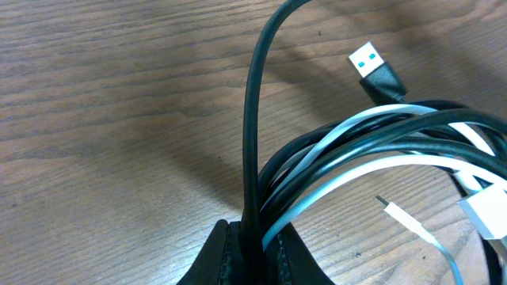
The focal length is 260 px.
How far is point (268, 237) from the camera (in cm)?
7.9
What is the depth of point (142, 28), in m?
0.208
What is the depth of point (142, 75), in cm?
20.2
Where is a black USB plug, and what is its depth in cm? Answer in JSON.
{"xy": [381, 83], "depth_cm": 11.7}
